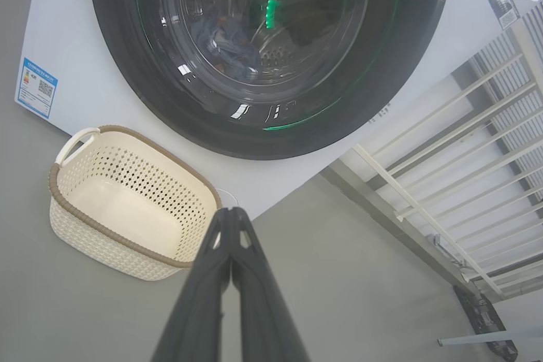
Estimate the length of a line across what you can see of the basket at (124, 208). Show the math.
True size ≈ 23.5 cm
Opposite edges: (98, 260), (158, 145)
Size in the image = √((158 − 98)² + (260 − 145)²) = 130 px
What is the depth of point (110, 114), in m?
0.481
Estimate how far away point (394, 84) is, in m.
0.352
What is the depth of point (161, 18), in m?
0.373
